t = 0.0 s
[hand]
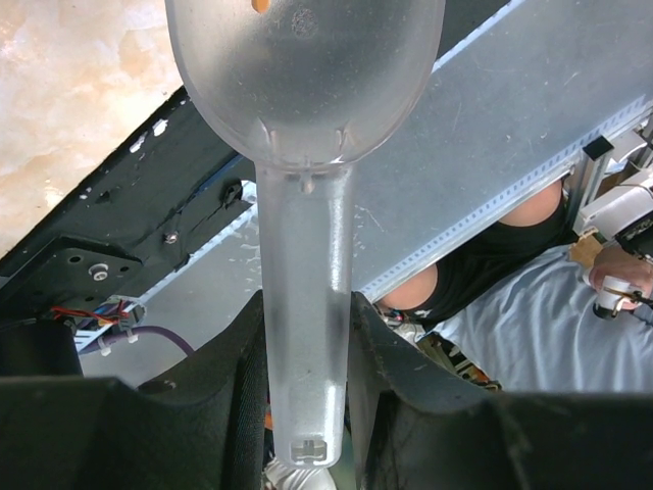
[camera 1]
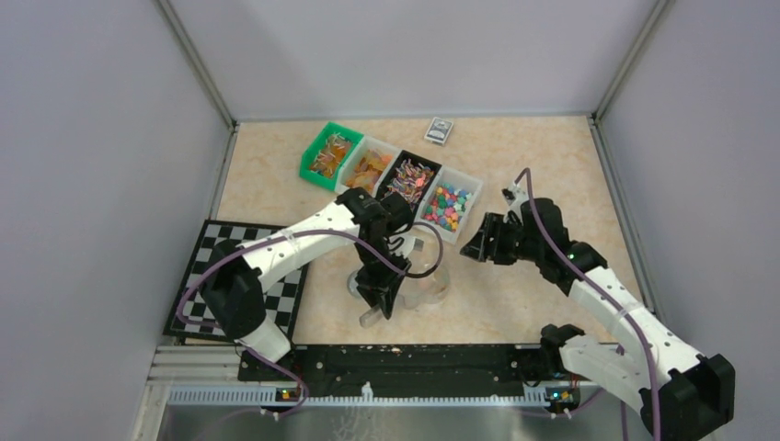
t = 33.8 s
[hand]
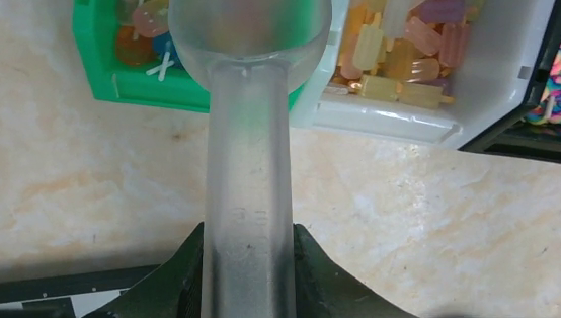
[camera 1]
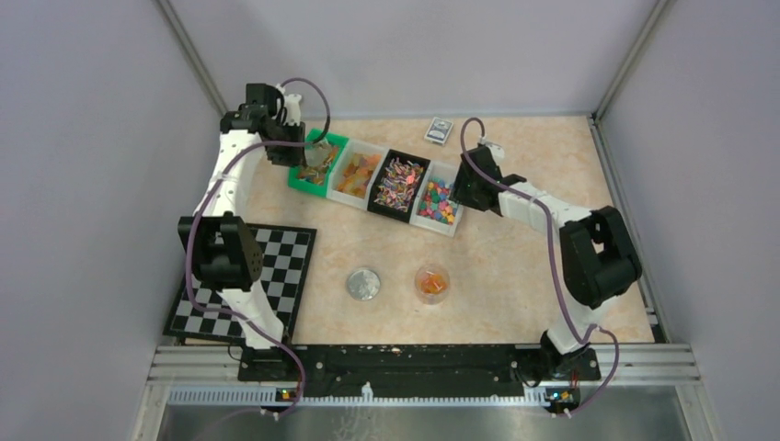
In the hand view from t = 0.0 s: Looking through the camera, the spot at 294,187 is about 10.6 cm away.
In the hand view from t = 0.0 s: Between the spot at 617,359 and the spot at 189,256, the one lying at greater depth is the spot at 617,359.
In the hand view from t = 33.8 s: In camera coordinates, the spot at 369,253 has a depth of 35.6 cm.
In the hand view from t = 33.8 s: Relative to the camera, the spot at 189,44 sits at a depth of 14.2 cm.
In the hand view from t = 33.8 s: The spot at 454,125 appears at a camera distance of 29.2 cm.
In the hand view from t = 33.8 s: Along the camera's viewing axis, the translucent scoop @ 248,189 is 12.2 cm out.
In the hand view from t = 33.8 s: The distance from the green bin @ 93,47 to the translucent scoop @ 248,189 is 14.7 cm.
